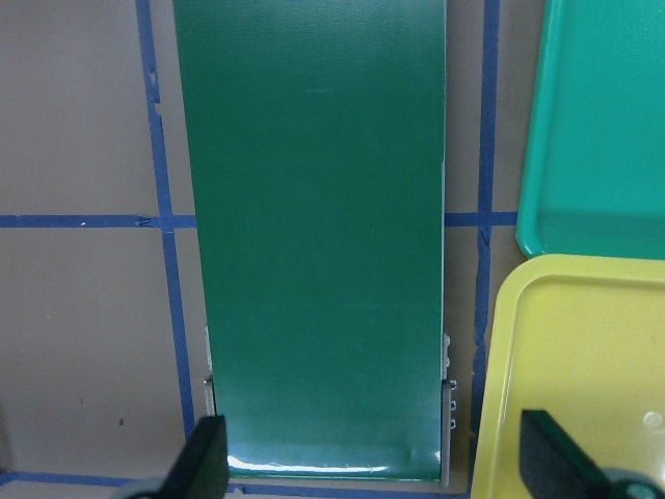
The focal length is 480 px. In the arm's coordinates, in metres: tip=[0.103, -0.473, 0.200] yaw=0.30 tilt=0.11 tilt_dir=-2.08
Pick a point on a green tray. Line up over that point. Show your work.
Green tray: pixel (315, 98)
Where the gripper would land: (372, 300)
Gap right in the picture ≈ -0.031 m
Gap up in the picture ≈ 0.120 m
Picture right, in the arm's axes = (cos(yaw), sin(yaw)) = (cos(0.30), sin(0.30)) = (0.955, 0.296)
Picture up, in the arm's axes = (-sin(yaw), cos(yaw)) = (-0.296, 0.955)
Move = gap right × picture right + gap up × picture up = -0.031 × (0.955, 0.296) + 0.120 × (-0.296, 0.955) = (-0.065, 0.105) m
Goal = tip + move = (0.103, -0.473) + (-0.065, 0.105) = (0.038, -0.368) m
Length of the move = √((-0.065)² + 0.105²) = 0.123 m
Lined up to begin with (within 0.02 m)? 0.123 ≥ 0.02, so no
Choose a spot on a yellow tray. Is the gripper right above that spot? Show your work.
Yellow tray: pixel (578, 350)
Where the gripper would land: (372, 300)
Gap right in the picture ≈ 0.152 m
Gap up in the picture ≈ -0.059 m
Picture right, in the arm's axes = (cos(yaw), sin(yaw)) = (cos(0.30), sin(0.30)) = (0.955, 0.296)
Picture up, in the arm's axes = (-sin(yaw), cos(yaw)) = (-0.296, 0.955)
Move = gap right × picture right + gap up × picture up = 0.152 × (0.955, 0.296) + (-0.059) × (-0.296, 0.955) = (0.163, -0.011) m
Goal = tip + move = (0.103, -0.473) + (0.163, -0.011) = (0.266, -0.484) m
Length of the move = √(0.163² + (-0.011)²) = 0.163 m
Lined up (within 0.02 m)? 0.163 ≥ 0.02, so no
